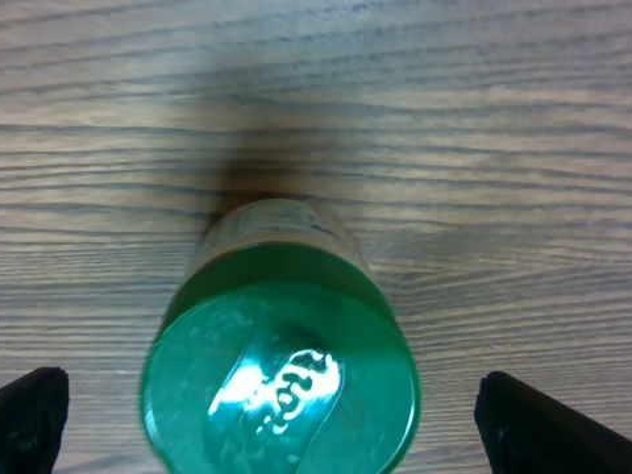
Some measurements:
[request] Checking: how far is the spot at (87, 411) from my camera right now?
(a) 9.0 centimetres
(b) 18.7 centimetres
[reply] (b)
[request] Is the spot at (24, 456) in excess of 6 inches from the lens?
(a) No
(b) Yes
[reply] (a)
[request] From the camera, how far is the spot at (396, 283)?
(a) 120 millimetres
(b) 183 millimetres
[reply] (b)
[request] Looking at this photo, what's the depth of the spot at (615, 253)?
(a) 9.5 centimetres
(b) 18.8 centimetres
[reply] (b)
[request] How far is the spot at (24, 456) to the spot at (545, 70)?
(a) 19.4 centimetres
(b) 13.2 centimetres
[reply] (a)
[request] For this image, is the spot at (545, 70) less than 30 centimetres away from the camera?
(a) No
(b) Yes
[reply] (b)
